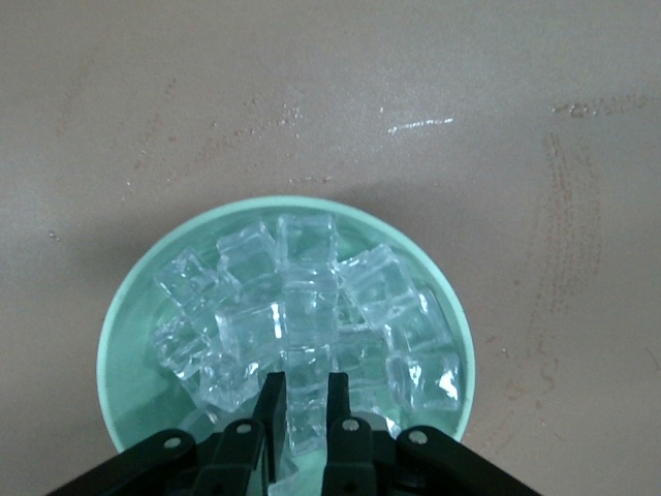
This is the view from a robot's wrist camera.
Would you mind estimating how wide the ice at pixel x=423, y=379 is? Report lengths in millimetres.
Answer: Approx. 27 mm
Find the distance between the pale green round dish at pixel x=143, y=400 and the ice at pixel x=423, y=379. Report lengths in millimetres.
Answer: Approx. 110 mm
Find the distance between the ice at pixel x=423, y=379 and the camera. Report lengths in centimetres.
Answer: Approx. 15.7 cm
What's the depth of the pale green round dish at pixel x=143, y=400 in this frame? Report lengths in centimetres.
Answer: Approx. 15.4 cm
